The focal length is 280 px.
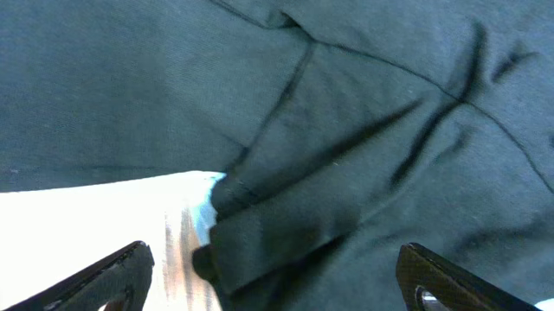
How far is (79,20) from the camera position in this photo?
126mm

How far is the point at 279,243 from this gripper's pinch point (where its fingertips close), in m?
0.033

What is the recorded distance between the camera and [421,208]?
132 millimetres

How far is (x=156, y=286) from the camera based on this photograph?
13.5cm

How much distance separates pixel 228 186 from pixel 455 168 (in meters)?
0.106

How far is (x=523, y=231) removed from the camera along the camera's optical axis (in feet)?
0.422

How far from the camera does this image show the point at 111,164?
5.10 inches

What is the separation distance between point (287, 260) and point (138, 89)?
0.339ft

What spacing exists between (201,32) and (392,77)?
0.287 feet

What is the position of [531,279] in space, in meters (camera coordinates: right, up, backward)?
(0.119, -0.058, -0.129)

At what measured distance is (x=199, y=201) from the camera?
0.135m

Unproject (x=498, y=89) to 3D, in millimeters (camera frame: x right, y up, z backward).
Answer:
(97, 28, -121)

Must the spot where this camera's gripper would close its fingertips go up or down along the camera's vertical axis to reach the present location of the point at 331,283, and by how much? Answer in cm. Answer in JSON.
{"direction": "down", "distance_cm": 2.7}

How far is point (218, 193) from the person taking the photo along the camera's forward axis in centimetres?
13.3

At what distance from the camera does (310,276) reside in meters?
0.132

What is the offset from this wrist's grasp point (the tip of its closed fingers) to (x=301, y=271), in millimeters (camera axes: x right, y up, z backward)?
(13, -21, -38)

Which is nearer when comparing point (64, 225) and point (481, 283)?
point (481, 283)

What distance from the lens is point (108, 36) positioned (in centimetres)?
12.6

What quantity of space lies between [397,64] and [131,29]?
12.0 cm

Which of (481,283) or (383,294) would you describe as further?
(383,294)

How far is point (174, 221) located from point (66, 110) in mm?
70

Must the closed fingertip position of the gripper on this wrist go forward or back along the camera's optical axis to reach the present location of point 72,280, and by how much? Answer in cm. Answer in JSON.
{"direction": "back", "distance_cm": 3.0}

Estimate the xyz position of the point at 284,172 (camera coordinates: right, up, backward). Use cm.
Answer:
(0.5, -0.8, -13.1)

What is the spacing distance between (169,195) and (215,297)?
0.055 m
